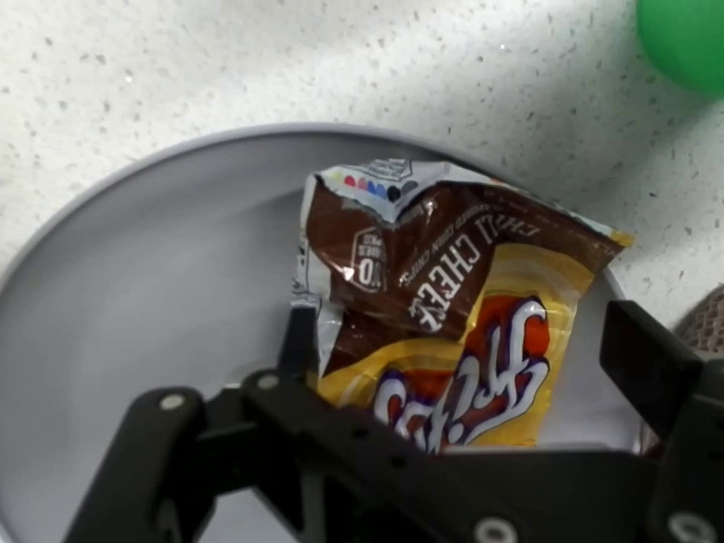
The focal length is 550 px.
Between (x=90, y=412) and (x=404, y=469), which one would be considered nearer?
(x=404, y=469)

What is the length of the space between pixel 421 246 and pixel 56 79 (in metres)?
0.128

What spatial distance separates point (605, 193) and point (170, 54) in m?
0.159

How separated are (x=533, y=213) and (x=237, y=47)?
0.107m

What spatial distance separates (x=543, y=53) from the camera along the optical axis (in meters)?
0.182

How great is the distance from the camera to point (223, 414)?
113 mm

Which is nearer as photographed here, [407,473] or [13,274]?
[407,473]

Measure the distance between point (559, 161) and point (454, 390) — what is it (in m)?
0.090

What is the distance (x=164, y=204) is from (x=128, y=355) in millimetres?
64

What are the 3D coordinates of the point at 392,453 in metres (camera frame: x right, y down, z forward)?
(0.005, 0.028, 0.085)

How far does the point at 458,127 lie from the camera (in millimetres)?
190

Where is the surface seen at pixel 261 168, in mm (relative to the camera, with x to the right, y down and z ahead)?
(-34, -34, 183)

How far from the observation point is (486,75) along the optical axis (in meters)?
0.184

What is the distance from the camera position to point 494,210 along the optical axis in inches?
7.09

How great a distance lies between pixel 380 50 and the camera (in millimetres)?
178

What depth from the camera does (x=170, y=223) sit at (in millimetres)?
191

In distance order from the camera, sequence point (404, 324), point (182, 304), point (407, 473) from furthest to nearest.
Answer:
point (182, 304), point (404, 324), point (407, 473)

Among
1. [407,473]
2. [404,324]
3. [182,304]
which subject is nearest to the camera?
[407,473]

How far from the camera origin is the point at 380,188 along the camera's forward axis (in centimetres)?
16.2

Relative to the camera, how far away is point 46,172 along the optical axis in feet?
0.608

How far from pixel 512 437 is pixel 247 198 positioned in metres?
0.136

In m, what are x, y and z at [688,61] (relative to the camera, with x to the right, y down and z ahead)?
(0.095, -0.061, 0.160)
